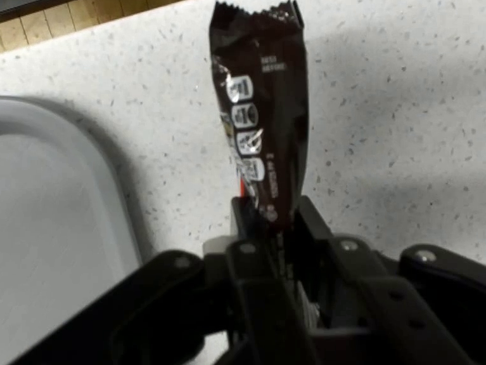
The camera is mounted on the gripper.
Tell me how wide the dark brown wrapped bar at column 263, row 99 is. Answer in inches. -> 0.9 inches.
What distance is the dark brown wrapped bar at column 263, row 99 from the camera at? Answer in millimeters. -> 132 millimeters.
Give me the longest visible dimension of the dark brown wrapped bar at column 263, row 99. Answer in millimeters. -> 72 millimeters.
